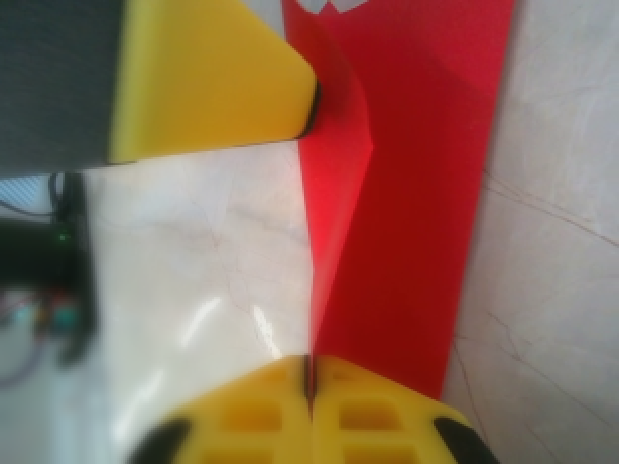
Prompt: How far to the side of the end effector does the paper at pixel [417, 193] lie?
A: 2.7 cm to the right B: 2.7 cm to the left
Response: A

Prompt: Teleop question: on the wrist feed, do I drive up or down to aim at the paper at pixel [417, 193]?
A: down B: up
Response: B

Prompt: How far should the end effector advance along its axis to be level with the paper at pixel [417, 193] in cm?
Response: 2.4 cm

